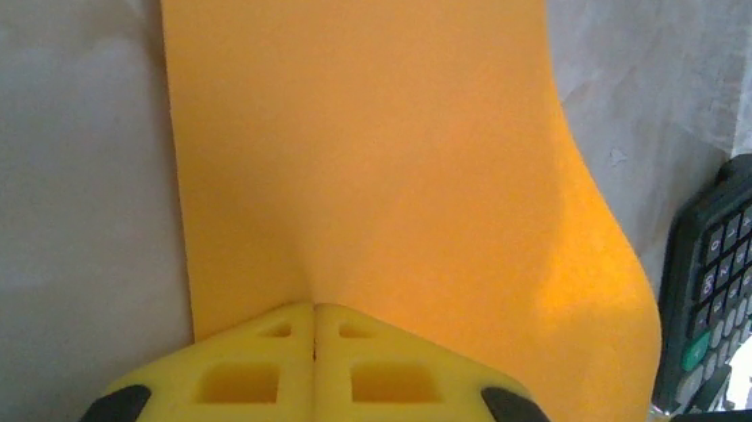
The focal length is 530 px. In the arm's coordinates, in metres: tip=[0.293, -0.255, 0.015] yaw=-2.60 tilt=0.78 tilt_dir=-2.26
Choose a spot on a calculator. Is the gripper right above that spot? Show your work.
Calculator: pixel (705, 295)
Spot straight below the gripper: (311, 329)
Gap right in the image: about 0.241 m
Gap up in the image: about -0.076 m, after correcting for the viewing angle (in raw pixels, the point is above the landing spot)
Image right, in the arm's axes = (cos(yaw), sin(yaw)) = (cos(-2.60), sin(-2.60)) = (-0.857, -0.516)
Image up, in the arm's axes = (-sin(yaw), cos(yaw)) = (0.516, -0.857)
Move = gap right * image right + gap up * image up = 0.241 * (-0.857, -0.516) + (-0.076) * (0.516, -0.857) = (-0.246, -0.059) m
Target = tip + move = (0.293, -0.255) + (-0.246, -0.059) = (0.047, -0.314) m
Length of the move = sqrt((-0.246)^2 + (-0.059)^2) = 0.253 m
Lined up (within 0.02 m)? 0.253 >= 0.02, so no
